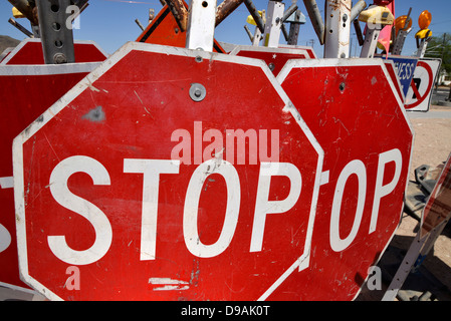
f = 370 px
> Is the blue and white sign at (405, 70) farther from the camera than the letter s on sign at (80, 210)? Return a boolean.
true
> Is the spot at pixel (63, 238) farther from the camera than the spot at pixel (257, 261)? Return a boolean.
false
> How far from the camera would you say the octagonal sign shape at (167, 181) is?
approx. 84.8 cm
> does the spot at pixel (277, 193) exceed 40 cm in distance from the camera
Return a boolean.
true
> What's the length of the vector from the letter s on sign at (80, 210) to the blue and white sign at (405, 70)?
approx. 331.3 cm
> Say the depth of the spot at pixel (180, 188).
approx. 85.9 cm
